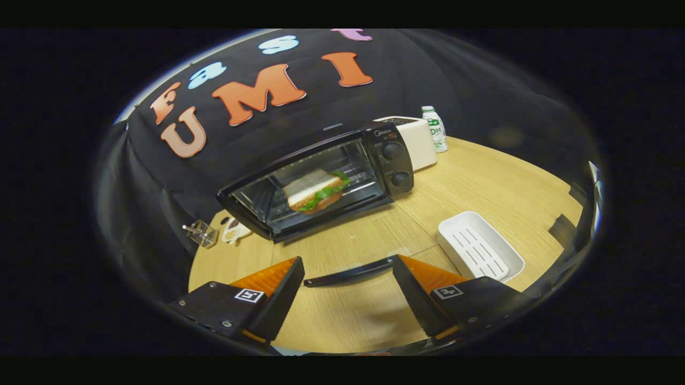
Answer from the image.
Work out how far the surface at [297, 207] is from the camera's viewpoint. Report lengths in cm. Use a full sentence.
The distance from the camera to the surface at [297, 207] is 32.8 centimetres.

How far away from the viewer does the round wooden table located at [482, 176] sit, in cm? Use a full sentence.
The range from the camera to the round wooden table located at [482, 176] is 31.5 centimetres.

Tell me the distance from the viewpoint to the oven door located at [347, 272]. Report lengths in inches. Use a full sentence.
The oven door located at [347, 272] appears at a camera distance of 9.6 inches.

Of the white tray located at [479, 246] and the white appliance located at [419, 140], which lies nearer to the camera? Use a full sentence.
Looking at the white tray located at [479, 246] and the white appliance located at [419, 140], the camera sits closer to the white tray.

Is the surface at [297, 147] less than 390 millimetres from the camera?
yes

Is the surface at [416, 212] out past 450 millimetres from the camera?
no

